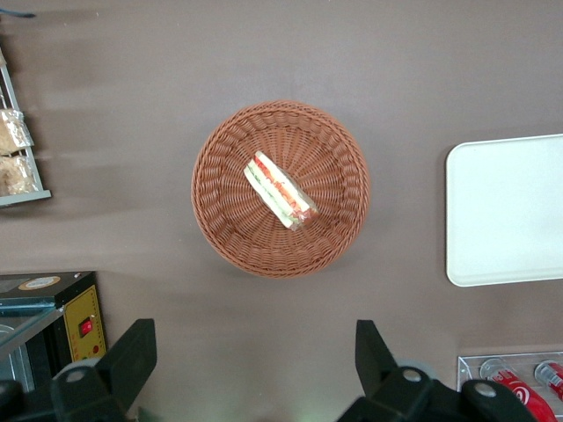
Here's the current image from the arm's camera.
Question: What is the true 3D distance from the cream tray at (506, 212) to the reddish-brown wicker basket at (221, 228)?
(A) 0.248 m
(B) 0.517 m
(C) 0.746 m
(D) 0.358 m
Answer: (B) 0.517 m

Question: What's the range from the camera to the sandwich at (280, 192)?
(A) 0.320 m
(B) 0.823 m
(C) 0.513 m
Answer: (C) 0.513 m

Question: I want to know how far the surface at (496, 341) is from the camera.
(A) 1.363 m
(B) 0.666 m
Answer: (B) 0.666 m

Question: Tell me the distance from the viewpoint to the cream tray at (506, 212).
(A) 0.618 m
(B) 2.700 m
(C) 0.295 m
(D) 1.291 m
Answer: (A) 0.618 m

